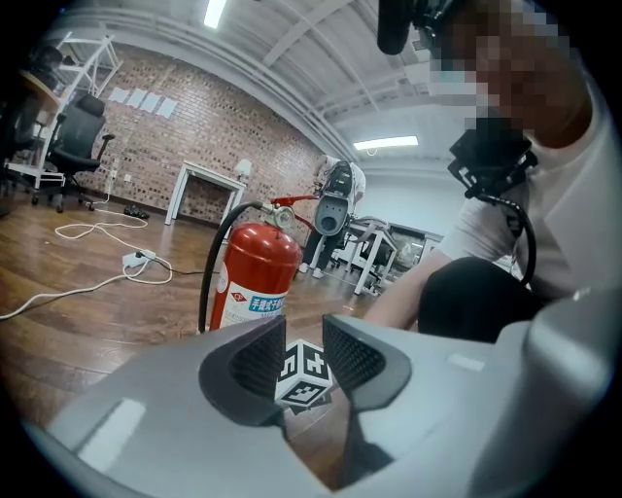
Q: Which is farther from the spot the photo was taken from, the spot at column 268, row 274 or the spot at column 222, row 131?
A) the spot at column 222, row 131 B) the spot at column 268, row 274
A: A)
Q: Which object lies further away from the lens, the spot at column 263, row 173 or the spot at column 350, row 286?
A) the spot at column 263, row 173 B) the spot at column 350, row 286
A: A)
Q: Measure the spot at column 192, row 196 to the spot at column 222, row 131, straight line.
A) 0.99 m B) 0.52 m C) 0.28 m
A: A)
